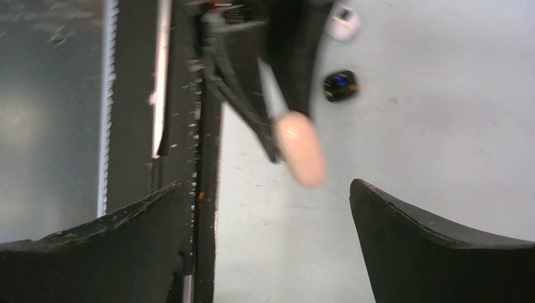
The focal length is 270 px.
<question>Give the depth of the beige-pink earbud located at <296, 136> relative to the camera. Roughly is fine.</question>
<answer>~18 cm</answer>
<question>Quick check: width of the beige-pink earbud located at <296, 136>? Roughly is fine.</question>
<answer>~3 cm</answer>
